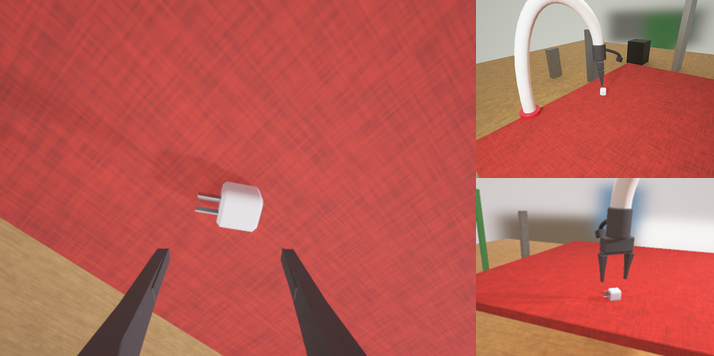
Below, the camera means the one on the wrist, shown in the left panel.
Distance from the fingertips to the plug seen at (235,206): 0.037 m.
